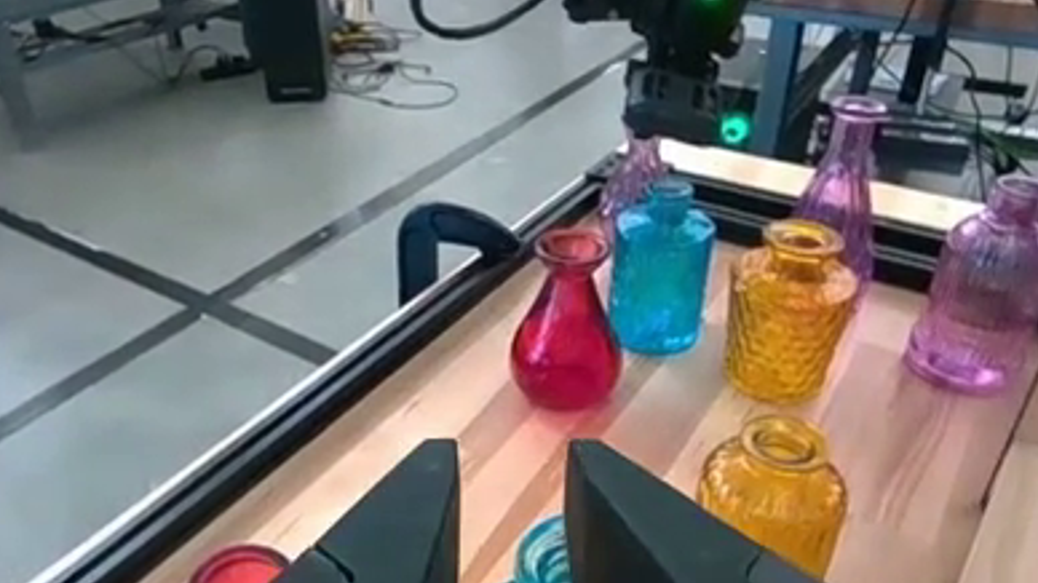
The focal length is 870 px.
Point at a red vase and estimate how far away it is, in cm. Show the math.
Position in the image: (565, 357)
Opposite edges: (565, 231), (565, 407)
Size in pixels = 407 - 231 = 176 px
Real size ≈ 10.6 cm
Depth = focal length * real size / size in pixels = 870 * 10.6 / 176 = 52.4 cm
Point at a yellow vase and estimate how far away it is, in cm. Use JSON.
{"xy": [774, 496], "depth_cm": 35.5}
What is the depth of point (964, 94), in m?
2.745
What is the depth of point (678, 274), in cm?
55.6
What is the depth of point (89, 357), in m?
2.086
